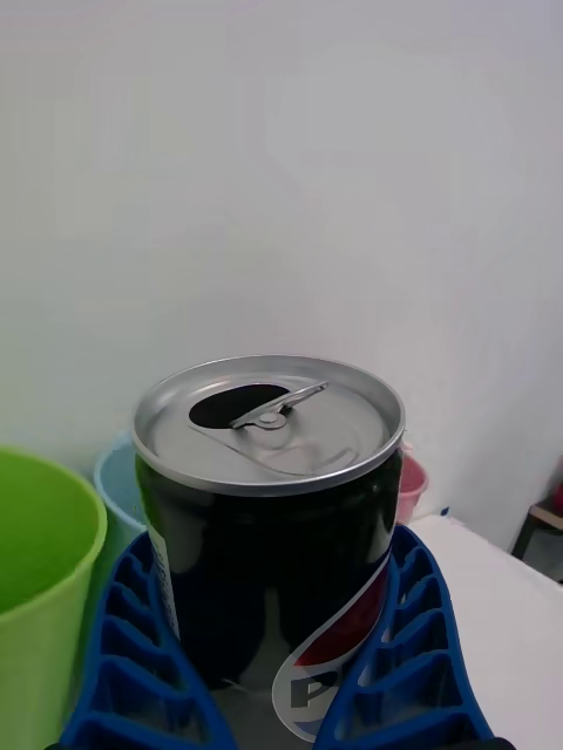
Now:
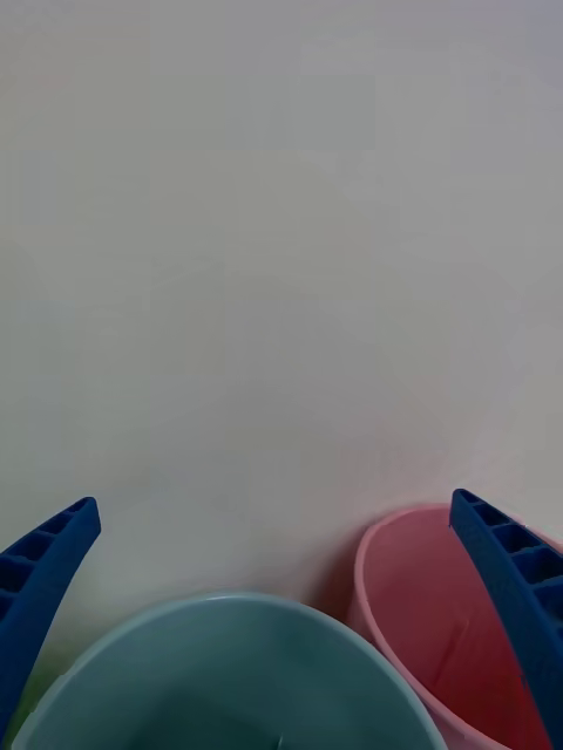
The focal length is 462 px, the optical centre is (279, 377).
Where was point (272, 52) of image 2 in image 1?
[242, 154]
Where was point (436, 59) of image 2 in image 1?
[313, 166]
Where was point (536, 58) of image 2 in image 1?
[361, 172]
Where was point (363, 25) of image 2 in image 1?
[280, 148]
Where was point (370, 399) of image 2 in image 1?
[277, 339]
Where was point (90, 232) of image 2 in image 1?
[157, 219]
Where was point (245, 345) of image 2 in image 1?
[216, 291]
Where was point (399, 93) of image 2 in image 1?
[296, 179]
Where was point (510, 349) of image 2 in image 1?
[357, 328]
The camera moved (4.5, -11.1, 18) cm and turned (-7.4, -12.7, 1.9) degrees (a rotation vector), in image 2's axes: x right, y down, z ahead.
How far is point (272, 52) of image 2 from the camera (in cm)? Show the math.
Same point in image 1: (242, 154)
Lens distortion: small
With the camera's turn undone = (242, 154) rotated by (7.4, 12.7, -1.9) degrees = (337, 73)
Parallax in x = 337 - 272 = 65 px
Pixels from centre = 337 - 279 = 58 px
Depth = (focal length × move right - pixels from centre × move ahead) / parallax = (462 × 4.5 - 58 × 18) / 65 = (2079 - 1044) / 65 = 1035 / 65 = 15.9 cm
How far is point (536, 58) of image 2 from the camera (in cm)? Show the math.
Same point in image 1: (361, 172)
Lens distortion: small
With the camera's turn undone = (361, 172) rotated by (7.4, 12.7, -1.9) degrees = (474, 73)
Parallax in x = 474 - 536 = -62 px
Pixels from centre = 474 - 279 = 195 px
Depth = (focal length × move right - pixels from centre × move ahead) / parallax = (462 × 4.5 - 195 × 18) / (-62) = (2079 - 3510) / (-62) = -1431 / (-62) = 23.1 cm
